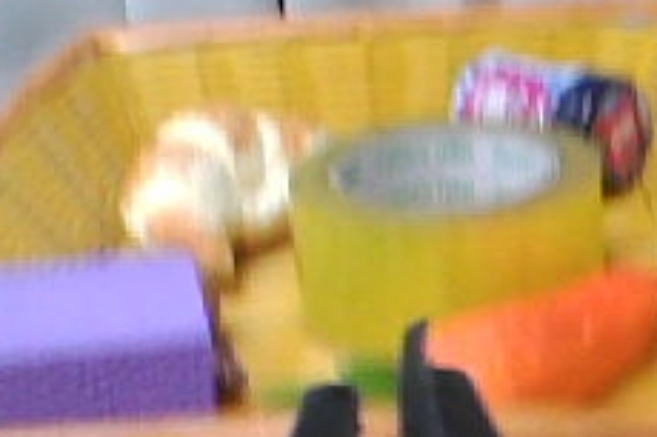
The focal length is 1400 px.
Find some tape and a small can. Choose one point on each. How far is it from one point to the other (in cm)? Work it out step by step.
Tape: pixel (421, 221), depth: about 44.8 cm
Small can: pixel (504, 89), depth: about 60.3 cm
Difference in the image plane: about 6.0 cm
Depth difference = 60.3 - 44.8 = 15.5 cm
Total distance = sqrt(difference in the image plane^2 + depth difference^2) = sqrt(6.0^2 + 15.5^2) = 16.6 cm
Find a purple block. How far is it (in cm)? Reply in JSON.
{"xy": [72, 335], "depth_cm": 34.4}
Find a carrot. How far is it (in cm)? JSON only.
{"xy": [567, 341], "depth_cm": 39.5}
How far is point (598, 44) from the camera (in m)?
0.65
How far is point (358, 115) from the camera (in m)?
0.66
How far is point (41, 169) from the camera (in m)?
0.56
